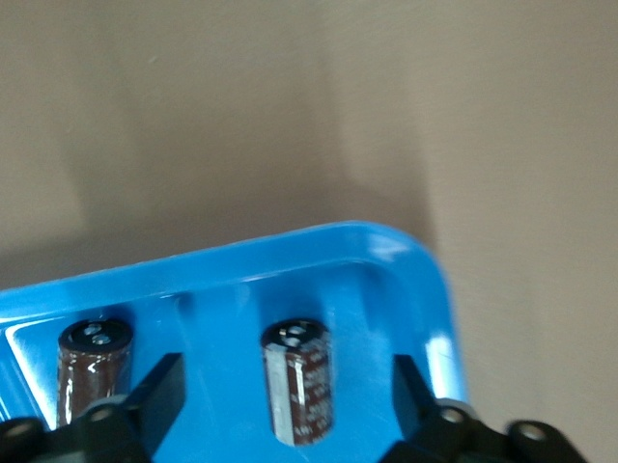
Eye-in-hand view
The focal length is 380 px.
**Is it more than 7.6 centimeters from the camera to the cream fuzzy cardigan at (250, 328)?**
There isn't a cream fuzzy cardigan in this view.

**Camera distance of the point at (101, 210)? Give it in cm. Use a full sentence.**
The point at (101, 210) appears at a camera distance of 17.0 centimeters.

